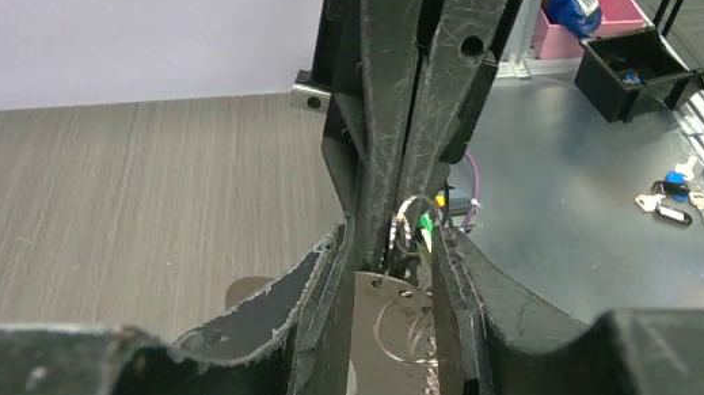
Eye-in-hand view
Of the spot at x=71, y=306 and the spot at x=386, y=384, the spot at x=71, y=306 is lower.
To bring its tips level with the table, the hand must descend 42.2 cm.
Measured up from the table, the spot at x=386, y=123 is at 42.9 cm.
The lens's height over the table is 54.7 cm.
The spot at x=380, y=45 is 44.3 cm above the table.
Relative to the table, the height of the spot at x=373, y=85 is 43.6 cm.
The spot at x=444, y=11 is 45.1 cm above the table.
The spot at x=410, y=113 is 42.8 cm above the table.
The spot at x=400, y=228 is 41.4 cm above the table.
